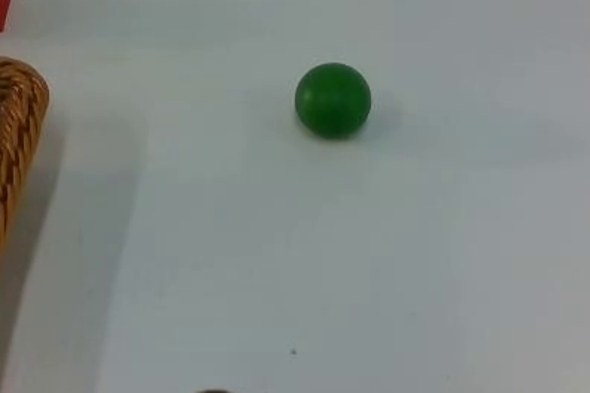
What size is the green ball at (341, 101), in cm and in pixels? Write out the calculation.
Real size ≈ 4.4 cm
Edges: (294, 101), (371, 101)
Size in pixels = 371 - 294 = 77 px
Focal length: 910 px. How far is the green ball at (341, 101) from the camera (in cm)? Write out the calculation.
Distance = focal length · real size / size in pixels = 910 · 4.4 / 77 = 52.0 cm
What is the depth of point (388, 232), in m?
0.491
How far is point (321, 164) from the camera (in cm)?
52.7
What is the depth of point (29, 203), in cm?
52.4
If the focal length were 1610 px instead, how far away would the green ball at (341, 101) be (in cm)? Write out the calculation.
Distance = focal length · real size / size in pixels = 1610 · 4.4 / 77 = 92.0 cm
